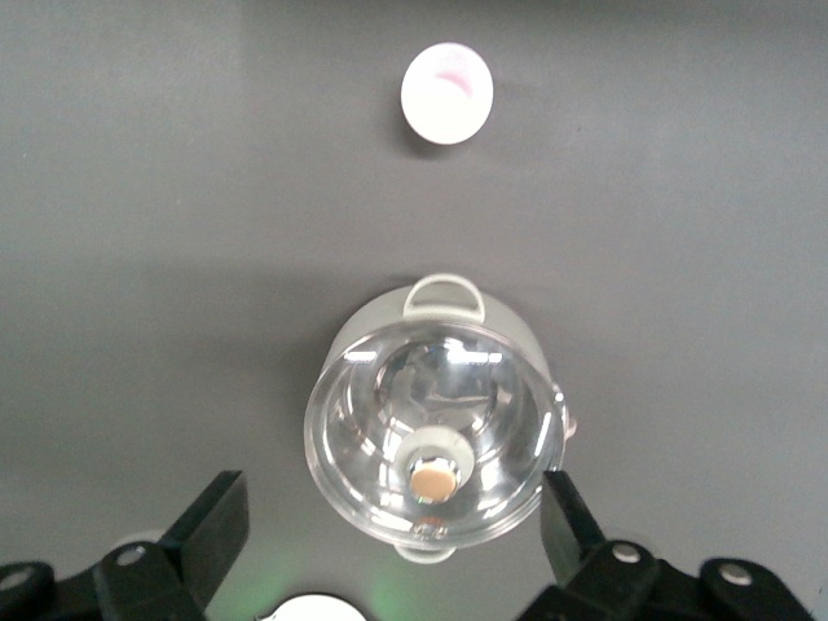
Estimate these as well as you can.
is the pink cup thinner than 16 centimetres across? yes
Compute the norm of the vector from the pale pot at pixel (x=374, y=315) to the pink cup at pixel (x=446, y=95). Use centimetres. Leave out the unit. 22.5
